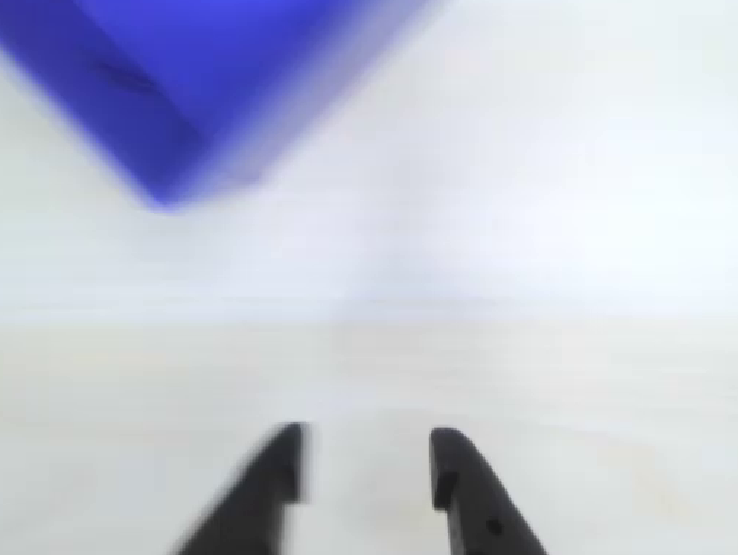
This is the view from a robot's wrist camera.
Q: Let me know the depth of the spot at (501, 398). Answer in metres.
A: 0.177
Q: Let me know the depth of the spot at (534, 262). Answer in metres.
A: 0.181
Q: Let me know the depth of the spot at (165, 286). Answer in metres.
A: 0.185
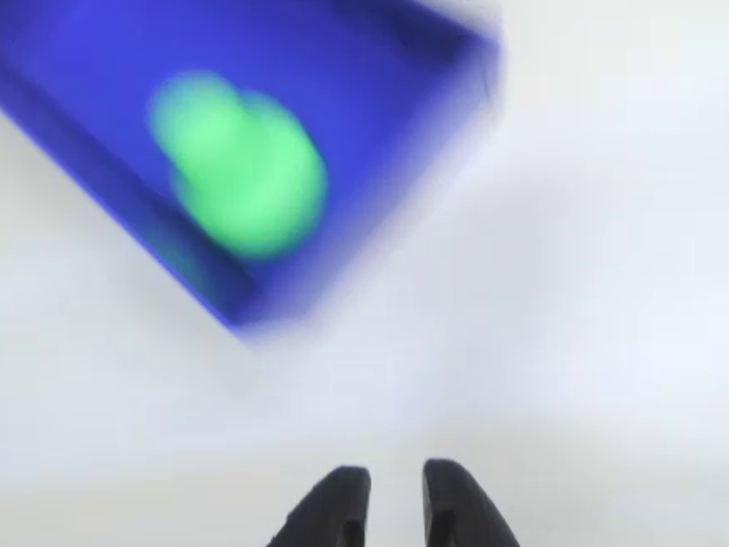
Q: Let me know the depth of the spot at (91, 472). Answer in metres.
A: 0.220
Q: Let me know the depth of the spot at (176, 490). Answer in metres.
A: 0.212
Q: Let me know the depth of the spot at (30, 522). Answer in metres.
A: 0.216
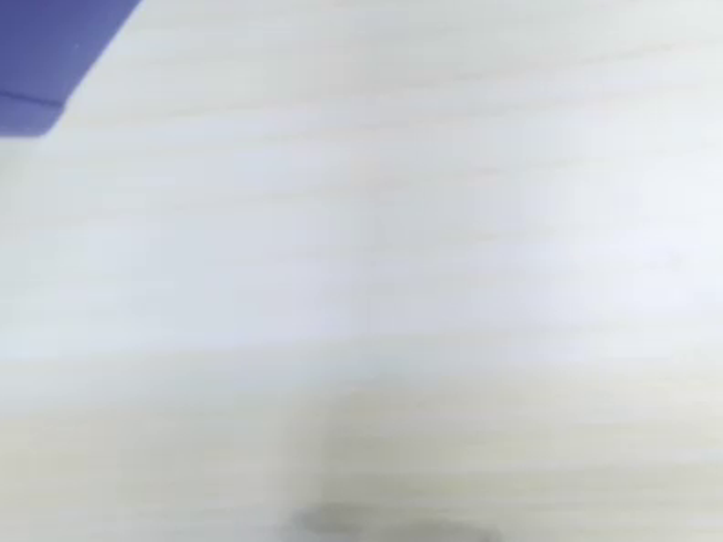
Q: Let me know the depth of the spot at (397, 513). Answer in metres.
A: 0.120
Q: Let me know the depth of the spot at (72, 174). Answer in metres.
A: 0.133
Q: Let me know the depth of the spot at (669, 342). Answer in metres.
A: 0.118
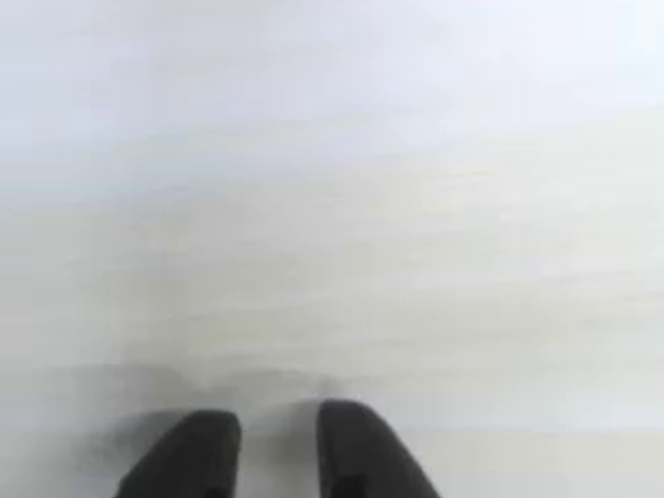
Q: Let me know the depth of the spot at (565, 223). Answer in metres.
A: 0.129
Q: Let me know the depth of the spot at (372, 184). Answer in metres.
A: 0.125
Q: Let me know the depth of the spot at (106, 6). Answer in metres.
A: 0.118
